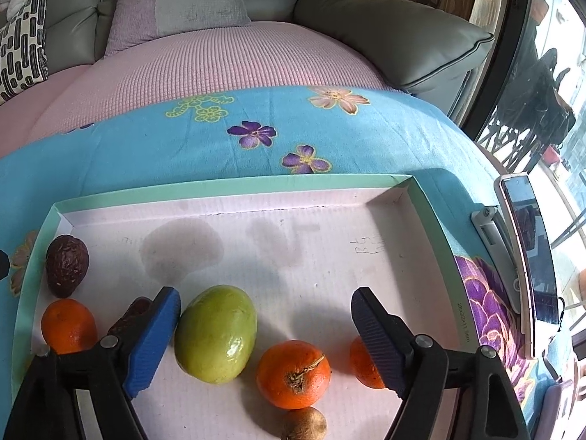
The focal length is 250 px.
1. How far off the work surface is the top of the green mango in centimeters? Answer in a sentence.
Measured up from the work surface, the highest point of the green mango is at 3.8 centimeters.
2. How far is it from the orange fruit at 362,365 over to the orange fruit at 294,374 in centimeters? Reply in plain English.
Straight-line distance, the orange fruit at 362,365 to the orange fruit at 294,374: 3.6 centimeters.
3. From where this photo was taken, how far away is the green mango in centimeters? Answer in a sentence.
The distance between the camera and the green mango comes out to 9.7 centimeters.
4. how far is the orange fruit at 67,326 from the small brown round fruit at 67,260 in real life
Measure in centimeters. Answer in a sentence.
The real-world distance between the small brown round fruit at 67,260 and the orange fruit at 67,326 is approximately 4.7 centimeters.
